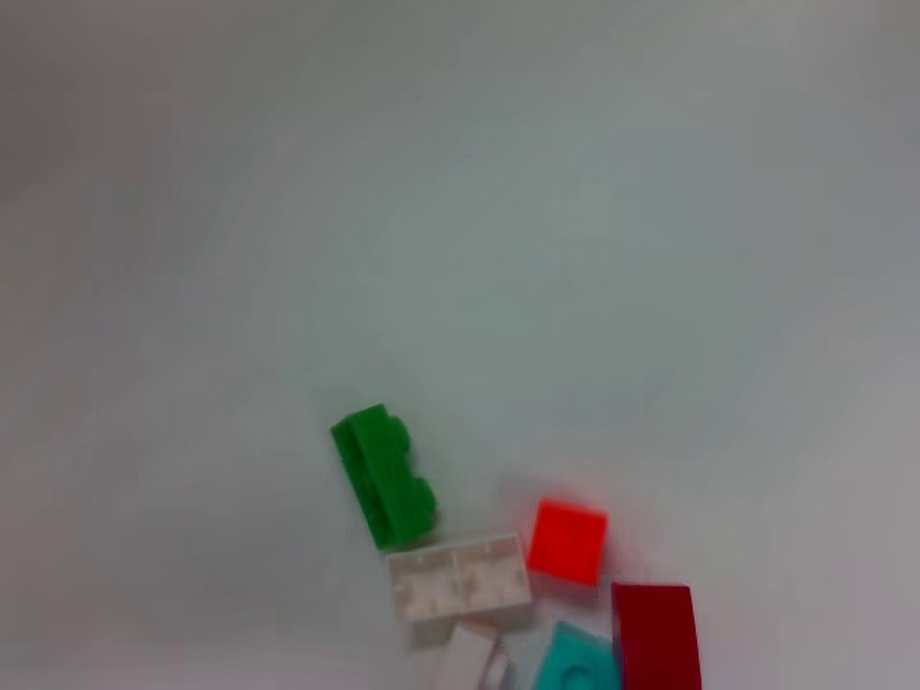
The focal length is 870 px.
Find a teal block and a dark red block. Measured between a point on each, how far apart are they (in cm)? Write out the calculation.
Teal block: pixel (578, 664), depth ≈ 19.3 cm
Dark red block: pixel (659, 634), depth ≈ 18.7 cm
Offset across the image ≈ 1.8 cm
Depth offset = 19.3 − 18.7 = 0.6 cm
Distance = √(offset across the image² + depth offset²) = √(1.8² + 0.6²) = 1.9 cm
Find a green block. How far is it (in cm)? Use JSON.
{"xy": [384, 476], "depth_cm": 19.7}
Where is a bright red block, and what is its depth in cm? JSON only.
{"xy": [568, 542], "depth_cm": 19.6}
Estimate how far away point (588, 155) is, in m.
0.205
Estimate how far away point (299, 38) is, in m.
0.216
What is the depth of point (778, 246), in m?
0.199
